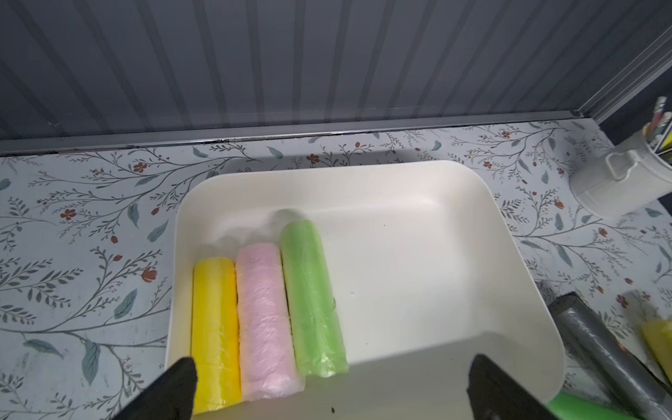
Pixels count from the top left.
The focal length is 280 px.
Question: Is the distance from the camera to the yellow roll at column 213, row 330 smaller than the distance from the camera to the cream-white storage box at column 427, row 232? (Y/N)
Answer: Y

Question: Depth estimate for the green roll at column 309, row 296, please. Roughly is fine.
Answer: roughly 28 centimeters

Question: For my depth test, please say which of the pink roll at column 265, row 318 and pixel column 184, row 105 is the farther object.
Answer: pixel column 184, row 105

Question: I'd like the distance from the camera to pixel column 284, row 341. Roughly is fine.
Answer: roughly 26 centimeters

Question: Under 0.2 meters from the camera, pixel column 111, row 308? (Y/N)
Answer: N

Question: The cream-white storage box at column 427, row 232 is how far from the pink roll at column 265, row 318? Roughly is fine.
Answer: roughly 24 centimeters

